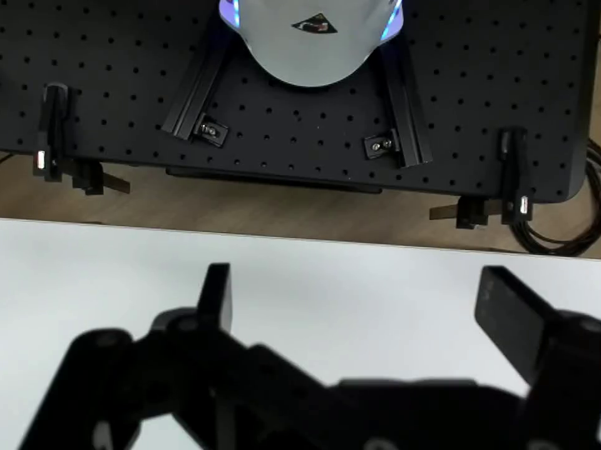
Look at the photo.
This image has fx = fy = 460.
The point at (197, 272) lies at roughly 57 cm from the camera.
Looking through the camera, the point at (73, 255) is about 56 cm away.
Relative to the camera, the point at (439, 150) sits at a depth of 56 cm.
